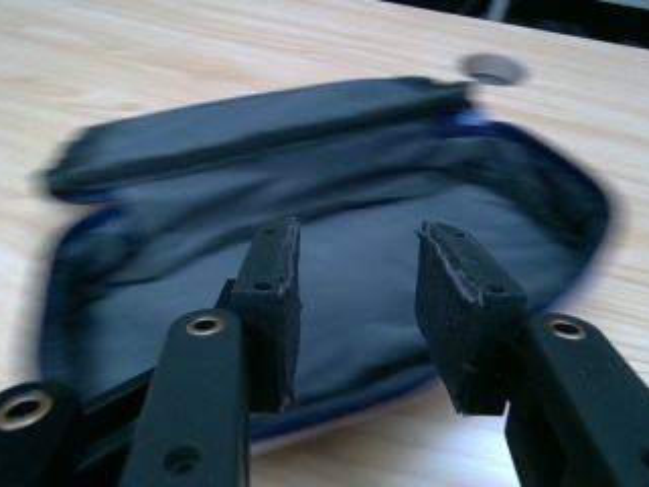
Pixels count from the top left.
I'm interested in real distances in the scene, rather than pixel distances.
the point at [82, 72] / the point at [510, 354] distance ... 0.355 m
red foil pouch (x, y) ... red foil pouch not visible
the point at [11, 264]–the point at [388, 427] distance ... 0.187 m
